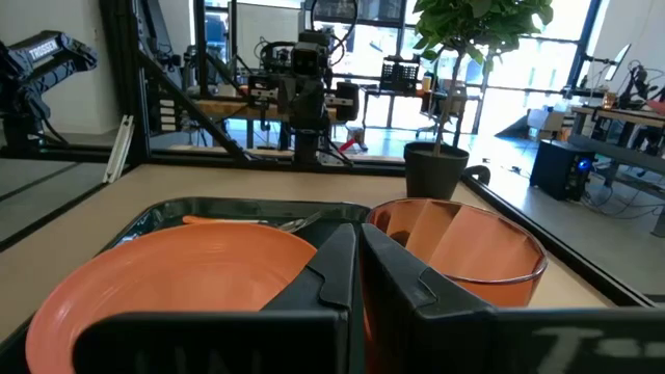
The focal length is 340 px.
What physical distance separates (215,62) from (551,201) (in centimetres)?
364.9

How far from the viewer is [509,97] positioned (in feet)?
16.69

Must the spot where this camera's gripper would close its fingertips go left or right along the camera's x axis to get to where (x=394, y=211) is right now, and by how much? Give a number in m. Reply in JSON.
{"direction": "right", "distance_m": 0.026}

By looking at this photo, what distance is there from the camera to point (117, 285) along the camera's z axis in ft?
1.12

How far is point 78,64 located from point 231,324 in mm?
911

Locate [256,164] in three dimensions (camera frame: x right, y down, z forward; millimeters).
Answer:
(-172, -53, 768)

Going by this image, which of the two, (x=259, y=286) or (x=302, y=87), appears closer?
(x=259, y=286)

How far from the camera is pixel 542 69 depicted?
487.5cm

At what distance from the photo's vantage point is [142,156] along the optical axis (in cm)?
74.1

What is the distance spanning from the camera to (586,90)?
4.33m

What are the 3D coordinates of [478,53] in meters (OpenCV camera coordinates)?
(0.235, -0.215, 0.535)

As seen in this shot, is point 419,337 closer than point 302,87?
Yes

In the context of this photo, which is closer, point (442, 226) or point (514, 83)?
point (442, 226)

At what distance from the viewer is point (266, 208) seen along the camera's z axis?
56.4cm

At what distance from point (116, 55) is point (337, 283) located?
2.588 ft

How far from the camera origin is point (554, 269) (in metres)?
0.45

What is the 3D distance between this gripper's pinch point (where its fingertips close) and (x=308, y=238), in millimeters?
383

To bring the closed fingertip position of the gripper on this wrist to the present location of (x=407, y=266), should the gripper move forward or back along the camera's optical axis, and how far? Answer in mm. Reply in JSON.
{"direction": "back", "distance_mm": 35}

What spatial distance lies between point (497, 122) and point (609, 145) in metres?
1.70

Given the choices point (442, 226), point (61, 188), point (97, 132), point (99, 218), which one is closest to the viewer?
point (442, 226)

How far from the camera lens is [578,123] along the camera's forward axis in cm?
421.6

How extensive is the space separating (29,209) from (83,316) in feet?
1.16

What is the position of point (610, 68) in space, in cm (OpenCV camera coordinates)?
(358.2, -154.0, 427.2)

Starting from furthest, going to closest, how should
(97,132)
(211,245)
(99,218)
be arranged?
(97,132) > (99,218) > (211,245)

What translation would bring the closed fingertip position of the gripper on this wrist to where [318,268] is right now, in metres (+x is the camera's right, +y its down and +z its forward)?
(-0.013, -0.001, -0.035)

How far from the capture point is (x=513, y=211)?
60.7cm

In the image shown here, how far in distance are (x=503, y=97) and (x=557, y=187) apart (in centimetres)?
195.5
